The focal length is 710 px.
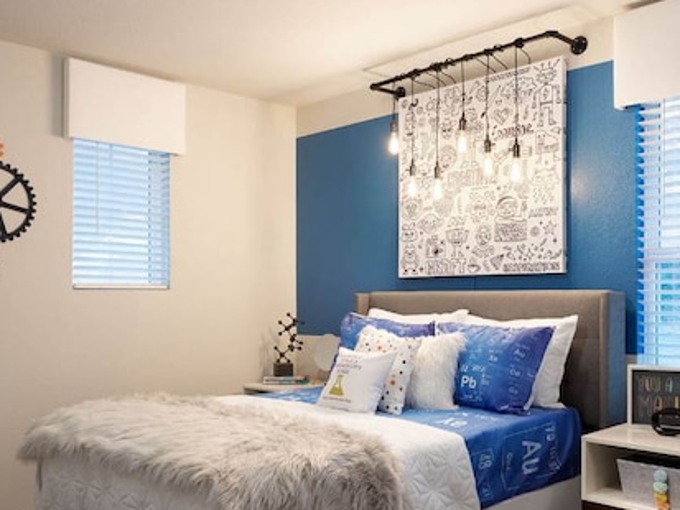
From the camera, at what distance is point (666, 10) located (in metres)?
3.15

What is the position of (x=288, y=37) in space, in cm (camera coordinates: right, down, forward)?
(-26, -112, 369)

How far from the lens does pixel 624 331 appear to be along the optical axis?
3.30 metres

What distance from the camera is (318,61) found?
4.09 metres

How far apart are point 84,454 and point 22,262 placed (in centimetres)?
155

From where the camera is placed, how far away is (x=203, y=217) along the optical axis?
4480 millimetres

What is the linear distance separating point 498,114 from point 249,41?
1356 millimetres

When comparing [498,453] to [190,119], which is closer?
[498,453]

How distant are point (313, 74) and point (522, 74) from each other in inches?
50.8

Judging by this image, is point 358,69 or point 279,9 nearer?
point 279,9

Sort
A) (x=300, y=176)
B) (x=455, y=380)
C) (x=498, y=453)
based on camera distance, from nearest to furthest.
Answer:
(x=498, y=453) < (x=455, y=380) < (x=300, y=176)

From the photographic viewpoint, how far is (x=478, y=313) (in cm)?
368

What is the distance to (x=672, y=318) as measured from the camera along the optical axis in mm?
3223

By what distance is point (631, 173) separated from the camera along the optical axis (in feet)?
10.9

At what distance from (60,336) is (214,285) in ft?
3.45

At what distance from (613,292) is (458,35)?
151cm

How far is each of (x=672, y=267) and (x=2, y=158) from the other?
131 inches

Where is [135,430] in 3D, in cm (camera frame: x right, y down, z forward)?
(-73, 62, 246)

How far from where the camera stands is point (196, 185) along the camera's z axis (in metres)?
4.45

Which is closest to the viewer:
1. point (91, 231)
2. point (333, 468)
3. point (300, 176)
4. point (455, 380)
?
point (333, 468)

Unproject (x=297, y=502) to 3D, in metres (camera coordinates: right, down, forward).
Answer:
(-0.12, 0.69, 1.93)

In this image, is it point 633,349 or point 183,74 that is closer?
point 633,349

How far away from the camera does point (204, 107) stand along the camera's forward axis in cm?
454
